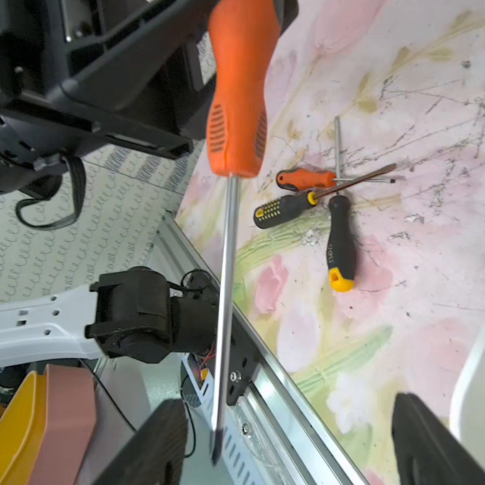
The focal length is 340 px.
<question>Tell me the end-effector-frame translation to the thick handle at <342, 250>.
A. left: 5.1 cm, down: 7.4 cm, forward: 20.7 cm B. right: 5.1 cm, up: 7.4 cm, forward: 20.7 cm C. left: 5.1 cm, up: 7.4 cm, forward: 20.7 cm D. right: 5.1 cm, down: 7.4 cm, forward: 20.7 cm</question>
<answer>D.</answer>
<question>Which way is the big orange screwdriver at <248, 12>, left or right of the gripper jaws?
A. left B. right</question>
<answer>A.</answer>
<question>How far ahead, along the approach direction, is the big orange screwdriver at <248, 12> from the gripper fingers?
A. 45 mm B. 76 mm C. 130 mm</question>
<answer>B.</answer>
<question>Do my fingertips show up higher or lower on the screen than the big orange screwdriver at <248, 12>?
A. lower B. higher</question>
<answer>A.</answer>
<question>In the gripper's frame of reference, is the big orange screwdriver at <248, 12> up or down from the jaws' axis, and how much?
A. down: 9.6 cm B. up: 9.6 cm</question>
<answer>B.</answer>
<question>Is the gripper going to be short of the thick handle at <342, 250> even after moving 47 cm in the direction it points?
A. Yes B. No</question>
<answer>B.</answer>
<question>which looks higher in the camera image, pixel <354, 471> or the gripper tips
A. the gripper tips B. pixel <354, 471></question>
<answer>A.</answer>
